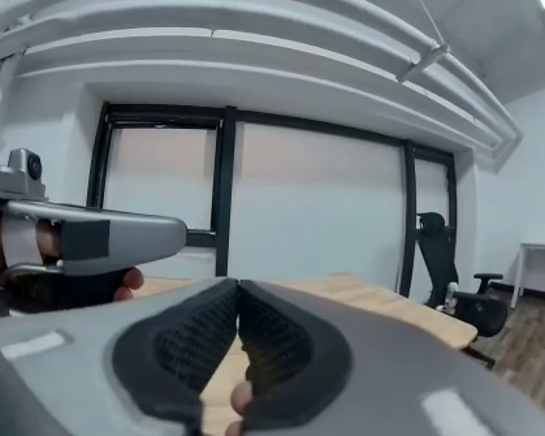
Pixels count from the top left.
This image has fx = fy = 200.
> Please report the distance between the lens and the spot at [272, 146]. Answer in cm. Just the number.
136.1
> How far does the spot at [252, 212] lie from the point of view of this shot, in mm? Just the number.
1348
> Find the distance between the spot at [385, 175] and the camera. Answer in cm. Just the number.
171.1
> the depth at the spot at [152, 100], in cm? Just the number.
99.2
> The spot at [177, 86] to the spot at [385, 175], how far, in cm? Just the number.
183.7
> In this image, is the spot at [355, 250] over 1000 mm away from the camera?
yes
